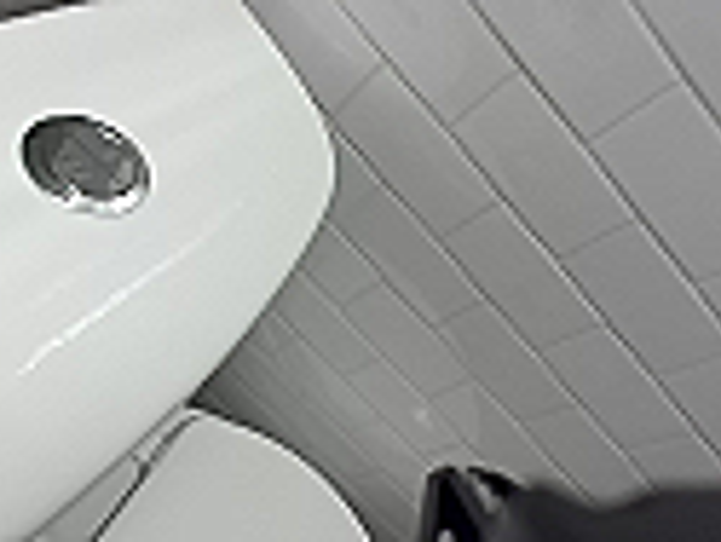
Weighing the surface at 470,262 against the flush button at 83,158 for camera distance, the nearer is the flush button at 83,158.
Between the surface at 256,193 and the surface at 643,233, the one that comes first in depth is the surface at 256,193.
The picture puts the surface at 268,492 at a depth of sixty-four centimetres.
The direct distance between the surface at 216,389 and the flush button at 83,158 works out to fifty-eight centimetres.
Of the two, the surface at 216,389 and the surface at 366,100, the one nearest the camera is the surface at 366,100.
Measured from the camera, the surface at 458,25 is forty centimetres away.
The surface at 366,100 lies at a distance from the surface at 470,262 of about eighteen centimetres.
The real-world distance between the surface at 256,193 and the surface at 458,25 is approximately twenty-one centimetres.
